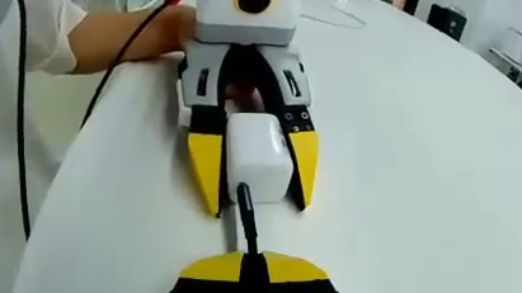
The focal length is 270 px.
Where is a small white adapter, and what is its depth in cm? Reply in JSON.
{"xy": [257, 154], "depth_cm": 15.2}
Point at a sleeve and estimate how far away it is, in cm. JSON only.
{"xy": [53, 14], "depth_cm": 23.6}
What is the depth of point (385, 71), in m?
0.387
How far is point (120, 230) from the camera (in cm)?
13.5
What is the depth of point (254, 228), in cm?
13.3
